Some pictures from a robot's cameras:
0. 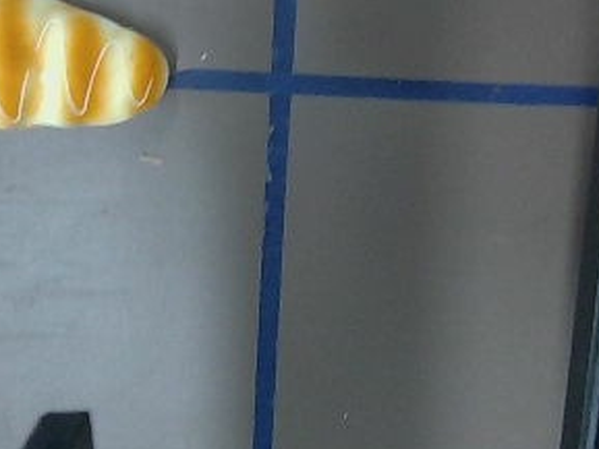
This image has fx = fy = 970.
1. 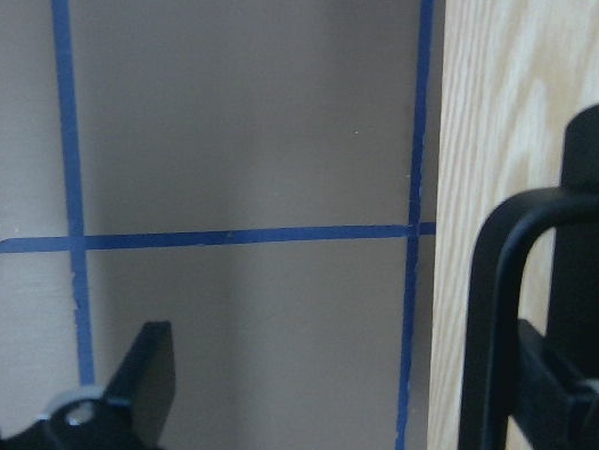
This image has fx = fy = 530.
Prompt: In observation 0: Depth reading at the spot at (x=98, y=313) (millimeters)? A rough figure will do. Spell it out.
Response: Four hundred sixty-five millimetres.

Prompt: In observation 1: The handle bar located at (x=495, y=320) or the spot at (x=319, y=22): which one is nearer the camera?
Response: The handle bar located at (x=495, y=320).

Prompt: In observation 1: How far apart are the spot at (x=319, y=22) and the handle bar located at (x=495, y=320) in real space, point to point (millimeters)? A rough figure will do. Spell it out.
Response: Two hundred seventy-seven millimetres.

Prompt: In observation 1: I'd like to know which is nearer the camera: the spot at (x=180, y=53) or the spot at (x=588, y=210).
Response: The spot at (x=588, y=210).

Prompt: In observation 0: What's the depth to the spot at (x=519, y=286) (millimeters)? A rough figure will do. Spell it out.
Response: Four hundred seventy-seven millimetres.

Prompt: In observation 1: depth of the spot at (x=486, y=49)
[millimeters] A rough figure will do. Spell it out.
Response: One hundred eighty-eight millimetres.

